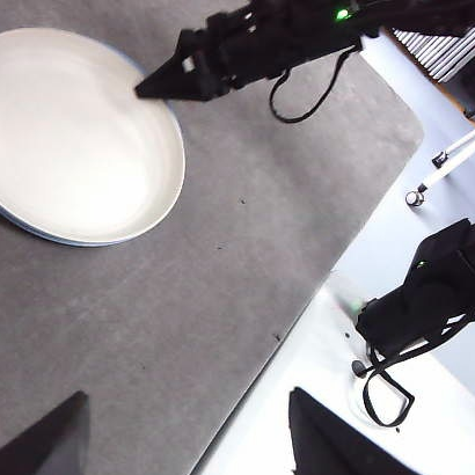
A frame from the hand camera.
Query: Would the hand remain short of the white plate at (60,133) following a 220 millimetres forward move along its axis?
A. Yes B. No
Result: A
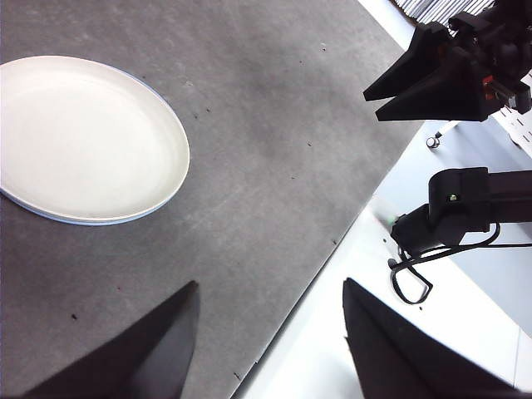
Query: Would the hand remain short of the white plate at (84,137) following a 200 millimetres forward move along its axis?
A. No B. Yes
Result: B
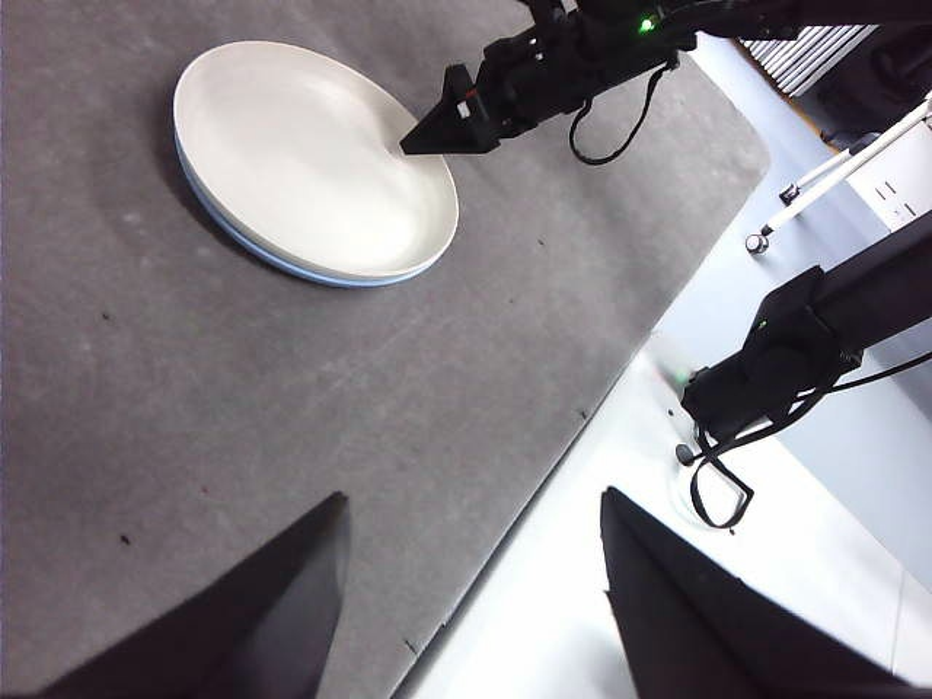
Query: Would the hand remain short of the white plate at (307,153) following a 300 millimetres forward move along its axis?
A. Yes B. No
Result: A
